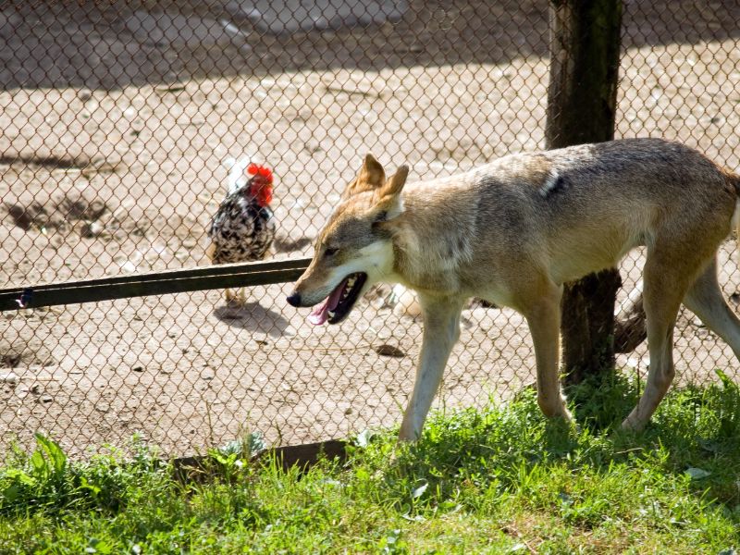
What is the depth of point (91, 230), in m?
16.234
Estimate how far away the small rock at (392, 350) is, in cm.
1350.0
